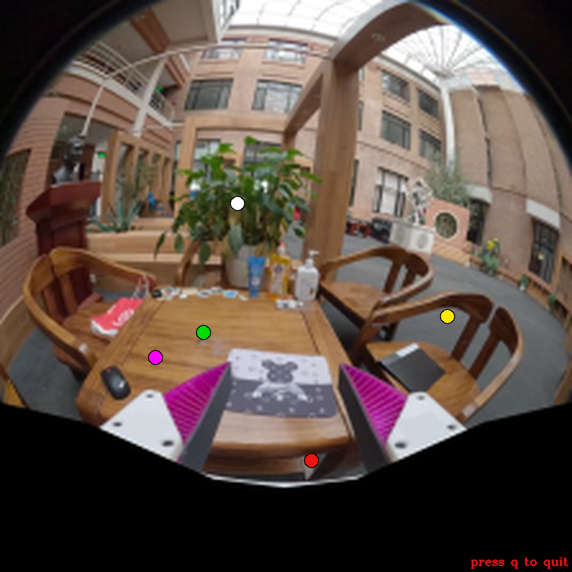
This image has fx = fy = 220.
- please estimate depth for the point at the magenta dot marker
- Around 47.8 cm
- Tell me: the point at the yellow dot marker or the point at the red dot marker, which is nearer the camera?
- The point at the red dot marker
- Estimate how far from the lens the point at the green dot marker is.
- Around 62.1 cm
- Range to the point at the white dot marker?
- Around 117.7 cm
